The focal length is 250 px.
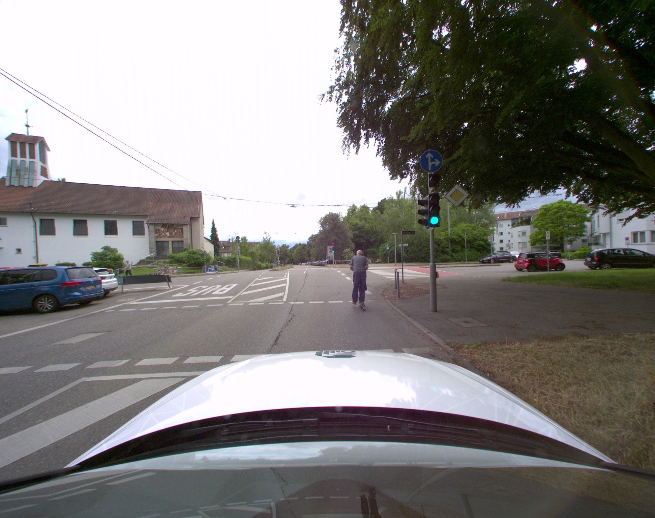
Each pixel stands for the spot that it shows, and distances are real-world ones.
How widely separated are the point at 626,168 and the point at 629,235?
115 feet

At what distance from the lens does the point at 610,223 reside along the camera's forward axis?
32340 millimetres

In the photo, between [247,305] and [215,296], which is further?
[215,296]

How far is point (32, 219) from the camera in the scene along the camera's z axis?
106 ft

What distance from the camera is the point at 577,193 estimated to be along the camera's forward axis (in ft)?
45.0

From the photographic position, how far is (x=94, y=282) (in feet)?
31.4

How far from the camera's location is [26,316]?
8.05m

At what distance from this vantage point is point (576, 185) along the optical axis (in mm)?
13874

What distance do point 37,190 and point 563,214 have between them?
86.4m

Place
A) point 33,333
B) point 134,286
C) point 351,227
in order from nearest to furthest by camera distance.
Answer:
point 33,333
point 134,286
point 351,227

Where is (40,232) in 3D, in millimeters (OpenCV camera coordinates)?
(-39045, -3312, 32773)

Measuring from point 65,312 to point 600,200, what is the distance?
22614 millimetres

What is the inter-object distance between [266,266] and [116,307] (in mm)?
44265

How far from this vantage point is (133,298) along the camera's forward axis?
435 inches

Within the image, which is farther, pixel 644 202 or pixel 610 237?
pixel 610 237

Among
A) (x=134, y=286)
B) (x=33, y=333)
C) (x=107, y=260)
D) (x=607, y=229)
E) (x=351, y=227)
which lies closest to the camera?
(x=33, y=333)

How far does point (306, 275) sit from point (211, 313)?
12882 millimetres

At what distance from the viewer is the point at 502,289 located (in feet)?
31.1

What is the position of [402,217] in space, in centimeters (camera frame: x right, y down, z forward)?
(1043, -590, 3648)

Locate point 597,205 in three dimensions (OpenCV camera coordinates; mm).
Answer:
(12618, -2449, 11671)

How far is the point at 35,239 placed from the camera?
1282 inches

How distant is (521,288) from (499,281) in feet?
8.53

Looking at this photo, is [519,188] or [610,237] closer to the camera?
[519,188]
